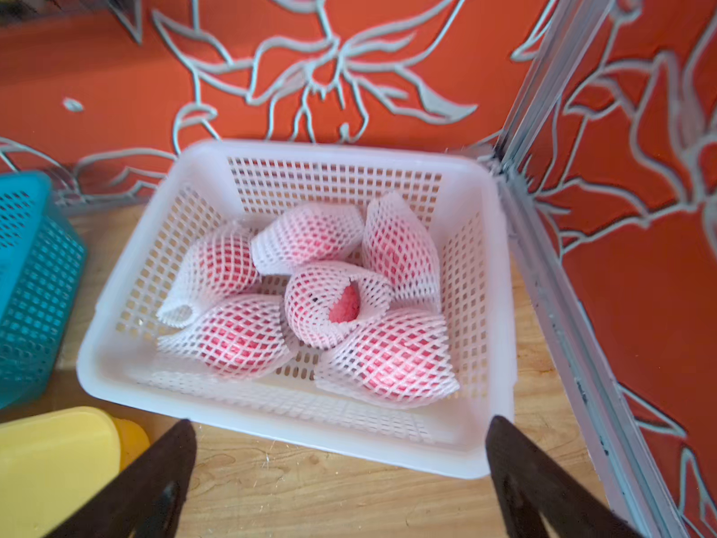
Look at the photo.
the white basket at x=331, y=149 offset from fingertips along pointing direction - 28.8 cm
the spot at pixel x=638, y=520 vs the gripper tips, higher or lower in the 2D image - lower
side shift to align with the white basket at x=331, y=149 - 1.5 cm to the left
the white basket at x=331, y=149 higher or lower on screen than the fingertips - higher
